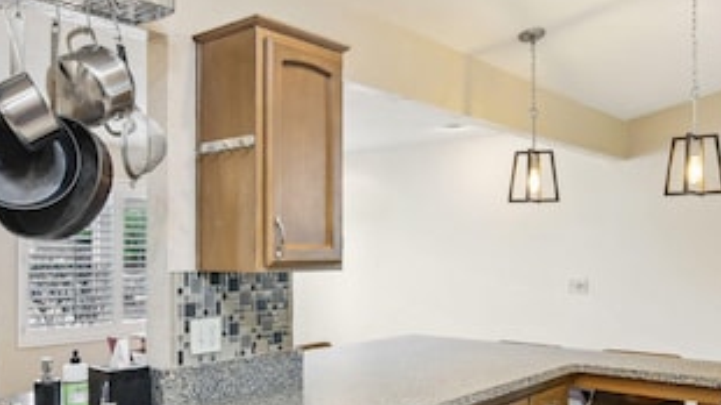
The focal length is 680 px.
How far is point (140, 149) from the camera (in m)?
2.002
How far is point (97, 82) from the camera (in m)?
1.830
